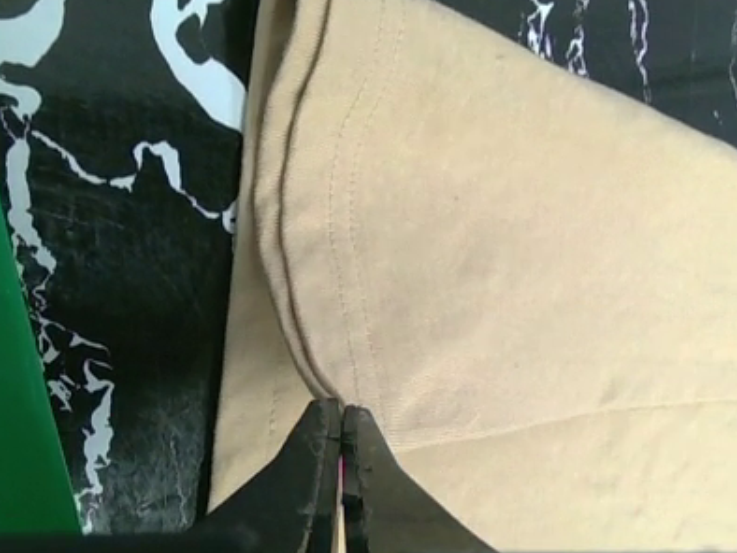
Operator: Is it the case that the surface at (734, 144) lies farther from the camera than the surface at (70, 436)? True or false?
Robot: true
Operator: camera distance: the surface at (270, 292) less than the surface at (623, 430)? True or false?
Robot: true
Operator: How far does the camera sit from the surface at (294, 49)? Report lengths in millimetres.
Robot: Roughly 166 millimeters.
Operator: Need depth of the surface at (582, 56) from the camera. Report lengths in millimetres.
Robot: It's roughly 248 millimeters from the lens.
Operator: How far off is the surface at (702, 4) from whoever took this picture? Report lengths in millimetres.
Robot: 293 millimeters or so.
Operator: Using depth, how far is the surface at (270, 292) from the surface at (702, 4)? Report lengths in millimetres.
Robot: Somewhere around 224 millimeters.
